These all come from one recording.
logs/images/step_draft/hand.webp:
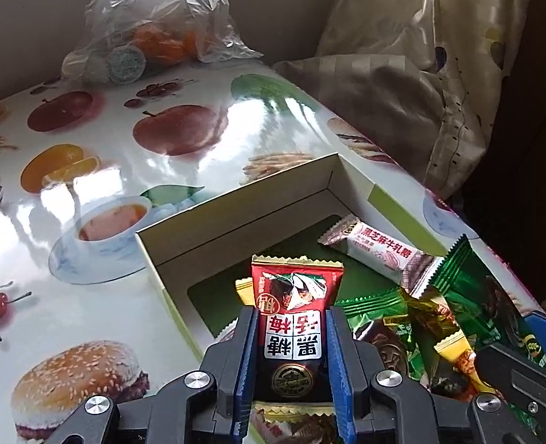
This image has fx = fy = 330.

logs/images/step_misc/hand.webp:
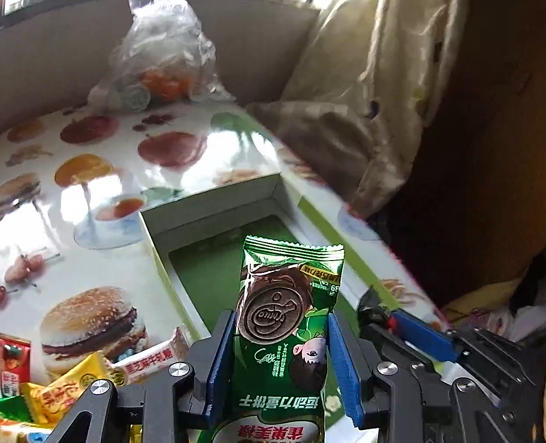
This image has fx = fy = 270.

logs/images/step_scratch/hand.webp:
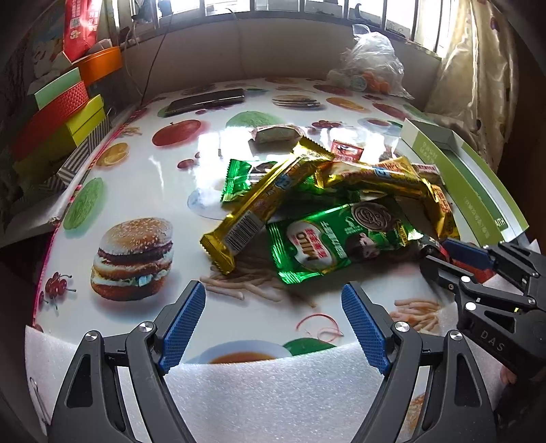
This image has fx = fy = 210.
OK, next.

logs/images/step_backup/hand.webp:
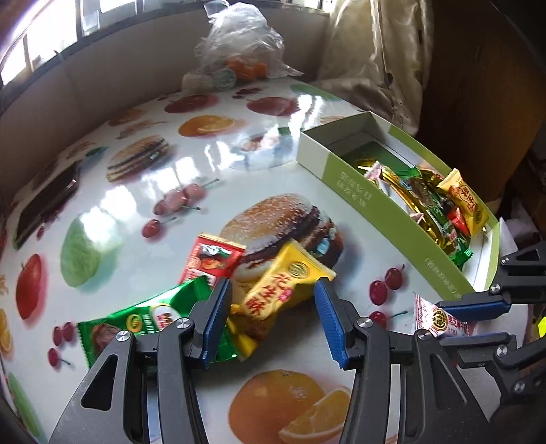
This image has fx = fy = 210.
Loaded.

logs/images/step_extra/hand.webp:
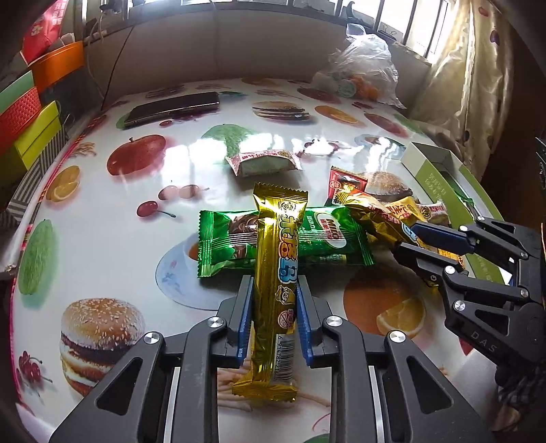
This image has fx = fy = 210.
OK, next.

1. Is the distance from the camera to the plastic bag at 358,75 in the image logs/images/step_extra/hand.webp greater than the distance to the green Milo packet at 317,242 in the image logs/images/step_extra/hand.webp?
Yes
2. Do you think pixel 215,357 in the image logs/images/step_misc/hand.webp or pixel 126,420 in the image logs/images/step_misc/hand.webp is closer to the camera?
Pixel 126,420 in the image logs/images/step_misc/hand.webp
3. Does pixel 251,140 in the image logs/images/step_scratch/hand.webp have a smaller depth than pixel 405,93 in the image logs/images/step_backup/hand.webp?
Yes
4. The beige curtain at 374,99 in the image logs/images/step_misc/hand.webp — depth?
50.9 cm
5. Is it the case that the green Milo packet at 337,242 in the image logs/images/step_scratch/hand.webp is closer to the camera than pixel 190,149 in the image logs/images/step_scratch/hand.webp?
Yes
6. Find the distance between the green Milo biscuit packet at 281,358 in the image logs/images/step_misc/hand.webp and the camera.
9.8 cm
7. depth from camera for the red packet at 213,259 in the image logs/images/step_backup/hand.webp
13.3 cm
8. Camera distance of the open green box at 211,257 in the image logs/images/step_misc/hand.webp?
22.7 cm
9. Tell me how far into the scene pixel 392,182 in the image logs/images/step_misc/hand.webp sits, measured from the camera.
58.8 cm
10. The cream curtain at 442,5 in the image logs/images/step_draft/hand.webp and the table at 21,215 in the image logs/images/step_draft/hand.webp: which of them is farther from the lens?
The cream curtain
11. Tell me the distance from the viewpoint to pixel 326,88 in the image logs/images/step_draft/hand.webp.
53.4 cm
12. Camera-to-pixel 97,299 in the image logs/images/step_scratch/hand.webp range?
12.7 cm
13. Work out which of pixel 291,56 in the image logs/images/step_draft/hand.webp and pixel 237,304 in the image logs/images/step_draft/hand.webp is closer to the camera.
Pixel 237,304 in the image logs/images/step_draft/hand.webp
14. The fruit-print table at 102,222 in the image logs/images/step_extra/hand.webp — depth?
14.7 cm
